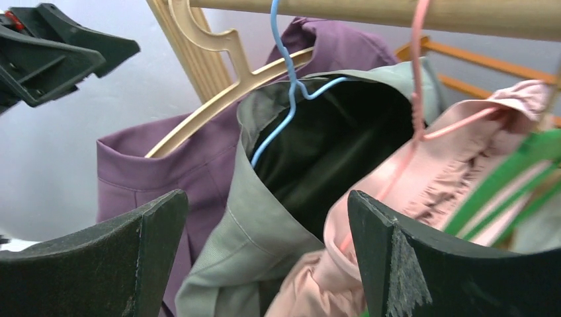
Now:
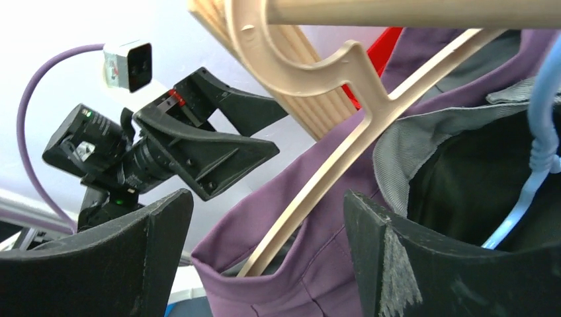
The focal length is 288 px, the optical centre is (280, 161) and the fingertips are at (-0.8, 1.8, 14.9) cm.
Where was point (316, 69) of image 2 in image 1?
[211, 35]
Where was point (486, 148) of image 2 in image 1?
[303, 119]
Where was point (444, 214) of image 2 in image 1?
[275, 155]
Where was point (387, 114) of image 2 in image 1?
[250, 83]
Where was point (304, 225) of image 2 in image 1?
[185, 143]
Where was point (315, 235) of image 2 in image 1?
[192, 156]
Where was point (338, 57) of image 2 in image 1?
[225, 33]
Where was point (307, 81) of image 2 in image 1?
[205, 40]
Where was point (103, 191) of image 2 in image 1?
out of view
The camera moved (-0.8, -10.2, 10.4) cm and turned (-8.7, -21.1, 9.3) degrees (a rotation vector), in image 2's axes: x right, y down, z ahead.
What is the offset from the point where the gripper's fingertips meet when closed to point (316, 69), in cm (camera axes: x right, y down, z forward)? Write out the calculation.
Match in image 1: (211, 35)
Lens distortion: small
With the camera's turn undone = (211, 35) rotated by (8.7, 21.1, -9.3) degrees = (293, -11)
Disparity in y = -11 - 69 = -80 px
Pixels from centre = -11 - 161 = -172 px
Depth = (focal length * move down - pixels from centre * move ahead) / disparity = (288 * (-10.2) - (-172) * 10.4) / (-80) = (-2937.6 - (-1788.8)) / (-80) = -1148.8 / (-80) = 14.4 cm
Right of the camera = (x - centre x) * depth / focal length = (316 - 280) * 14.4 / 288 = 1.8 cm
Down from the camera = (y - centre y) * depth / focal length = (69 - 161) * 14.4 / 288 = -4.6 cm
Offset = (right, down, depth) - fingertips = (1.8, -4.6, 14.4) - (-0.8, 1.8, 14.9) = (2.6, -6.4, -0.5) cm
Would the fingertips close on that exact spot? no
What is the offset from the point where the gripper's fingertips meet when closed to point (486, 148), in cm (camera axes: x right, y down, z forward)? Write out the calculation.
Match in image 1: (303, 119)
Lens distortion: small
With the camera's turn undone = (303, 119) rotated by (8.7, 21.1, -9.3) degrees = (409, 53)
Disparity in y = 53 - 148 = -95 px
Pixels from centre = 53 - 161 = -108 px
Depth = (focal length * move down - pixels from centre * move ahead) / disparity = (288 * (-10.2) - (-108) * 10.4) / (-95) = (-2937.6 - (-1123.2)) / (-95) = -1814.4 / (-95) = 19.1 cm
Right of the camera ≈ 13.8 cm
Down from the camera ≈ -0.9 cm
Offset = (right, down, depth) - fingertips = (13.8, -0.9, 19.1) - (-0.8, 1.8, 14.9) = (14.6, -2.7, 4.2) cm
Would the fingertips close on that exact spot? no
